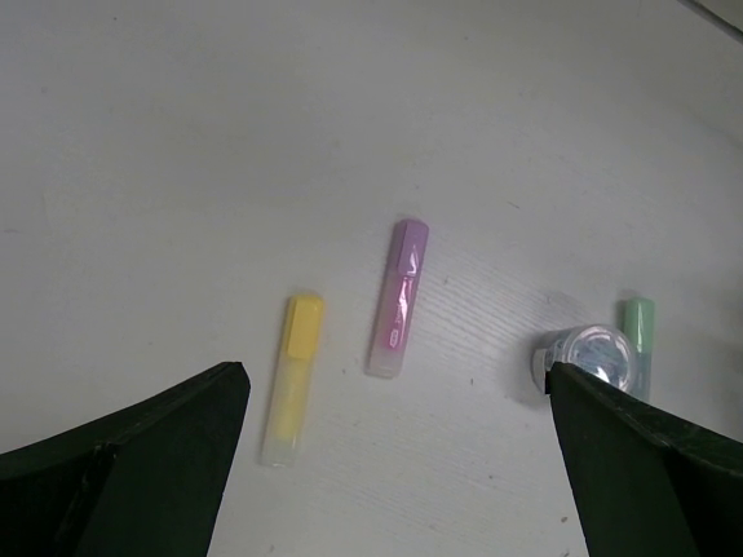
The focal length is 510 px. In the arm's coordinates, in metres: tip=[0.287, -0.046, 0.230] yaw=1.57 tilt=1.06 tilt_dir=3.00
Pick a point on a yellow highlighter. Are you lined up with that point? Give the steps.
Yellow highlighter: pixel (305, 309)
Going straight down, the gripper lands at: (332, 387)
Gap right in the image ≈ -0.021 m
Gap up in the image ≈ 0.053 m
Image right, in the arm's axes = (cos(yaw), sin(yaw)) = (cos(1.57), sin(1.57)) = (0.001, 1.000)
Image up, in the arm's axes = (-sin(yaw), cos(yaw)) = (-1.000, 0.001)
Move = gap right · image right + gap up · image up = -0.021 · (0.001, 1.000) + 0.053 · (-1.000, 0.001) = (-0.053, -0.021) m
Goal = tip + move = (0.287, -0.046) + (-0.053, -0.021) = (0.234, -0.067) m
Length of the move = √((-0.053)² + (-0.021)²) = 0.057 m
Lined up (within 0.02 m)? 0.057 ≥ 0.02, so no
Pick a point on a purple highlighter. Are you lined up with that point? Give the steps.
Purple highlighter: pixel (408, 242)
Going straight down, the gripper lands at: (332, 387)
Gap right in the image ≈ 0.052 m
Gap up in the image ≈ 0.105 m
Image right, in the arm's axes = (cos(yaw), sin(yaw)) = (cos(1.57), sin(1.57)) = (0.001, 1.000)
Image up, in the arm's axes = (-sin(yaw), cos(yaw)) = (-1.000, 0.001)
Move = gap right · image right + gap up · image up = 0.052 · (0.001, 1.000) + 0.105 · (-1.000, 0.001) = (-0.105, 0.052) m
Goal = tip + move = (0.287, -0.046) + (-0.105, 0.052) = (0.182, 0.006) m
Length of the move = √((-0.105)² + 0.052²) = 0.117 m
Lined up (within 0.02 m)? 0.117 ≥ 0.02, so no
